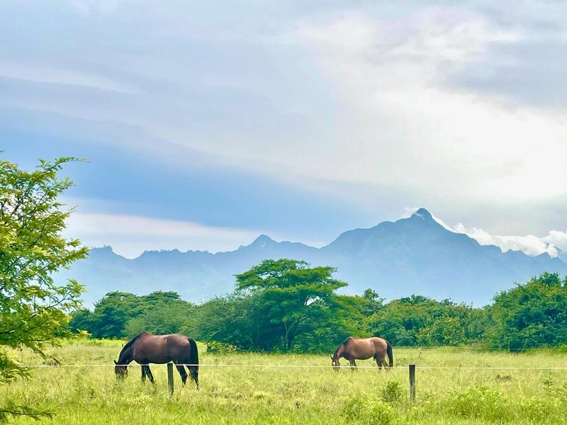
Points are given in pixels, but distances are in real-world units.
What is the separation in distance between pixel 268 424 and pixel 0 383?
7.90 meters

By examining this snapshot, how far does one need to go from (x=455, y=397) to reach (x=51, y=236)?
985 cm

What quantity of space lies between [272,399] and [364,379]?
689 cm

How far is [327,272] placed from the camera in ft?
165

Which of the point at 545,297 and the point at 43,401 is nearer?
the point at 43,401

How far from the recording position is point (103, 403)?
1394 cm

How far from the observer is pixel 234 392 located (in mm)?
16469

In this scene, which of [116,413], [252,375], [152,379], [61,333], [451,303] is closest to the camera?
[61,333]

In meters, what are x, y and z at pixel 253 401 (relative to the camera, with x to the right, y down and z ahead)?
(-0.77, 4.81, 14.53)

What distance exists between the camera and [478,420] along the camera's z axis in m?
12.4

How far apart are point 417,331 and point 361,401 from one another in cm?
5025

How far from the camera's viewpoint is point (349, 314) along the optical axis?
49.6 metres

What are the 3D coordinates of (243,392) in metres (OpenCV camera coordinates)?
(-1.15, 5.17, 16.42)

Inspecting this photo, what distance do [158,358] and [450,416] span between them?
11.4 m

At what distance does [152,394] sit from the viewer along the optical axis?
15297 millimetres

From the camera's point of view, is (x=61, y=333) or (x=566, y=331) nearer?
(x=61, y=333)

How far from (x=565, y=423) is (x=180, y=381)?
12245 mm

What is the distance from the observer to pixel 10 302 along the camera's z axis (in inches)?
359

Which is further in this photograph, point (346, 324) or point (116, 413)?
point (346, 324)

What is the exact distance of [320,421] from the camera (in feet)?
39.3

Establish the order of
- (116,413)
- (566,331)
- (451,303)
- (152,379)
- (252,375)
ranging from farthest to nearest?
1. (451,303)
2. (566,331)
3. (252,375)
4. (152,379)
5. (116,413)

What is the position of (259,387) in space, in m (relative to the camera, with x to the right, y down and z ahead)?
(-0.73, 5.37, 17.53)

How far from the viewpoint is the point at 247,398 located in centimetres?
1502
